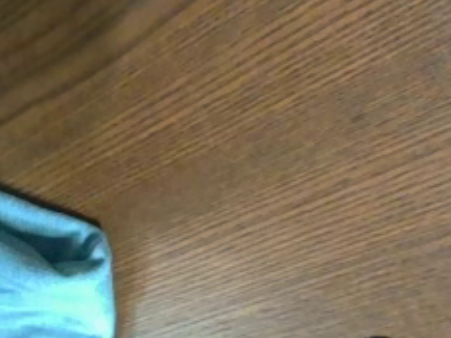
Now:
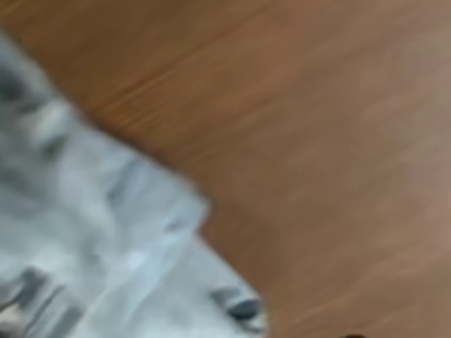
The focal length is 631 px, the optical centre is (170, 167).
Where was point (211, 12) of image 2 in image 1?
[398, 138]
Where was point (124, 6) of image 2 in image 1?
[299, 124]
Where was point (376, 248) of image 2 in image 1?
out of view
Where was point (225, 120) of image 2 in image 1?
[403, 245]
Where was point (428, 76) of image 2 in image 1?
out of view
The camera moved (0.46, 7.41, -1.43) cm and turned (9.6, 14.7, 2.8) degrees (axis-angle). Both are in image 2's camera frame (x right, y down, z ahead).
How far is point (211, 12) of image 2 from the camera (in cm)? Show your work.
Match in image 1: (398, 138)
Lens distortion: small
With the camera's turn undone = (398, 138) rotated by (-9.6, -14.7, -2.8) degrees = (228, 237)
Disparity in y = 237 - 12 = 225 px
Pixels from centre = 237 - 167 = 70 px
Depth = (focal length * move down - pixels from centre * move ahead) / disparity = (631 * 7.41 - 70 * (-1.43)) / 225 = (4675.71 - (-100.1)) / 225 = 4775.81 / 225 = 21.2 cm
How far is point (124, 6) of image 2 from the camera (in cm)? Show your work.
Match in image 1: (299, 124)
Lens distortion: small
With the camera's turn undone = (299, 124) rotated by (-9.6, -14.7, -2.8) degrees = (135, 228)
Disparity in y = 228 - 6 = 222 px
Pixels from centre = 228 - 167 = 61 px
Depth = (focal length * move down - pixels from centre * move ahead) / disparity = (631 * 7.41 - 61 * (-1.43)) / 222 = (4675.71 - (-87.23)) / 222 = 4762.94 / 222 = 21.5 cm
